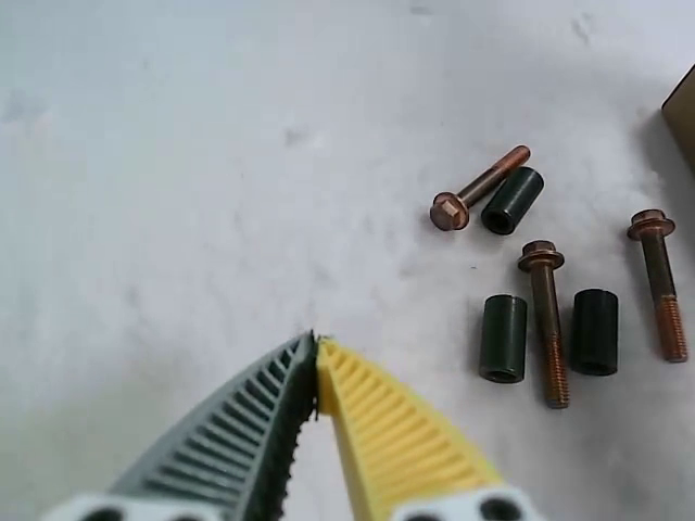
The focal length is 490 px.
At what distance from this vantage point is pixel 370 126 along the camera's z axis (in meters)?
0.277

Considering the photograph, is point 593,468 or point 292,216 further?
point 292,216

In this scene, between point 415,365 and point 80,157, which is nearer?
point 415,365

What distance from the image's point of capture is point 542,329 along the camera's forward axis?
0.709ft

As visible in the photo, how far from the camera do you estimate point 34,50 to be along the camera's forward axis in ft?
0.948

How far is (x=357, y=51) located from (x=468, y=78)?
0.071 metres

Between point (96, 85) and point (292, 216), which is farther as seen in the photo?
point (96, 85)

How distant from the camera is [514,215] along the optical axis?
0.235 metres

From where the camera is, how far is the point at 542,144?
27.9 cm

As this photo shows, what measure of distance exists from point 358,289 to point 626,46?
0.261 metres

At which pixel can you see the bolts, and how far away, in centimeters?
(544, 325), 21.6 centimeters

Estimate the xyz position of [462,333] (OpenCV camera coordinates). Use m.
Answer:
(0.051, 0.033, 0.219)

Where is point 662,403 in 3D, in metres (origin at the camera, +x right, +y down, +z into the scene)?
(0.134, 0.061, 0.210)

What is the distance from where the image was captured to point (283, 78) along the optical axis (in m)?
0.291

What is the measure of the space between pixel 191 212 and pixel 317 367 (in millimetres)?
149

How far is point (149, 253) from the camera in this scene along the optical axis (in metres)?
0.228

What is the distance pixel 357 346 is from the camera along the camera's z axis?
213 millimetres

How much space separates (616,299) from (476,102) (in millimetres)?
140
